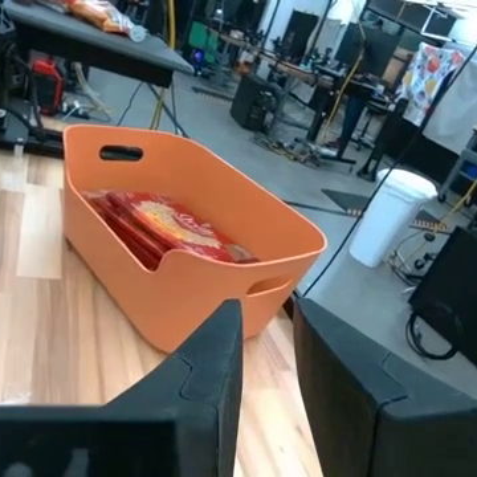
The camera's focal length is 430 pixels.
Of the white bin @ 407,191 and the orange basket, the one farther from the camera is the white bin.
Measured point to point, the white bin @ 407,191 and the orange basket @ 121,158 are 236 cm apart.
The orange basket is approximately 28 cm in width.
